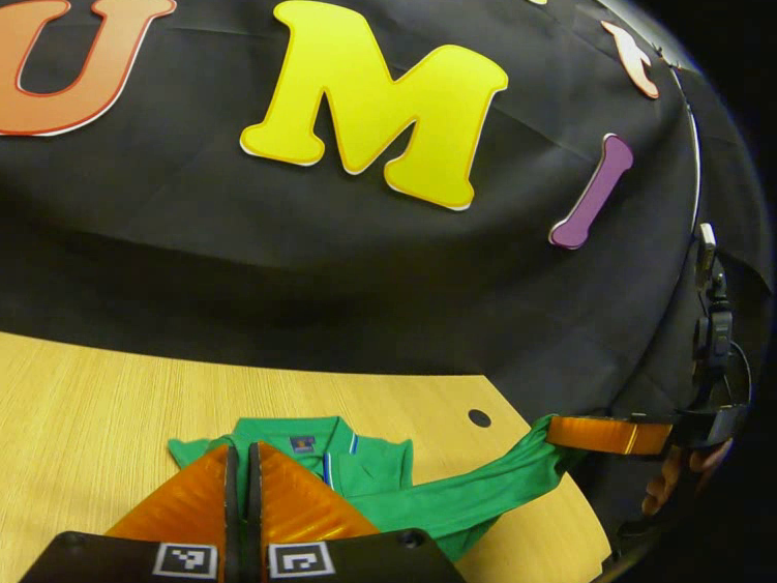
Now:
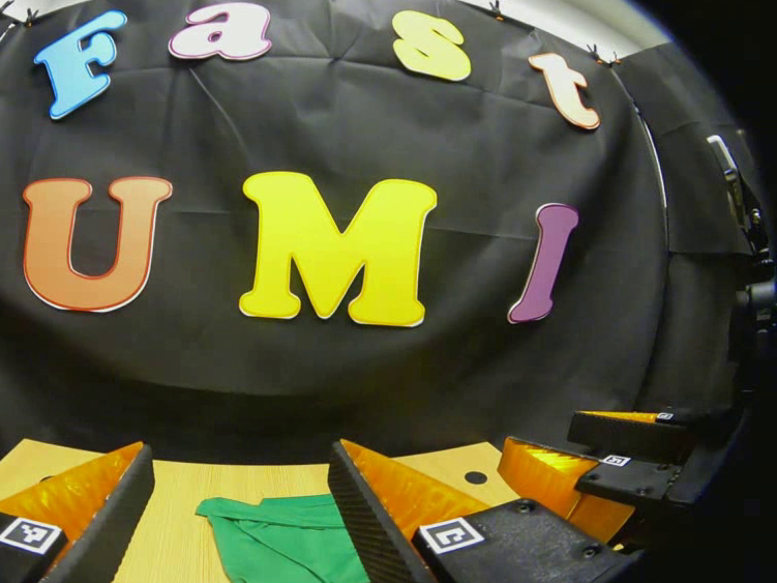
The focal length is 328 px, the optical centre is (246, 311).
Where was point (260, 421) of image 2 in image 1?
[241, 305]
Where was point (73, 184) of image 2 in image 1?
[48, 4]
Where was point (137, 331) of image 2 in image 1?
[91, 165]
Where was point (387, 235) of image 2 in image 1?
[448, 98]
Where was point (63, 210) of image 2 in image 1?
[27, 28]
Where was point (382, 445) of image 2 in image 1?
[381, 357]
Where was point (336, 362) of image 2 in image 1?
[354, 237]
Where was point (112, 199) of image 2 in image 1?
[93, 14]
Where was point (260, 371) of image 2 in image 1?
[254, 232]
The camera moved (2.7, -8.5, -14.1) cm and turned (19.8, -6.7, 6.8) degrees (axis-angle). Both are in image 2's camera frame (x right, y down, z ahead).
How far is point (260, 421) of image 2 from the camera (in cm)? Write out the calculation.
Same point in image 1: (241, 305)
Lens distortion: too large to triangulate
Estimated depth ≈ 54.7 cm
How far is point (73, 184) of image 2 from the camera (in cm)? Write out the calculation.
Same point in image 1: (48, 4)
Lens distortion: too large to triangulate
Estimated depth ≈ 45.5 cm
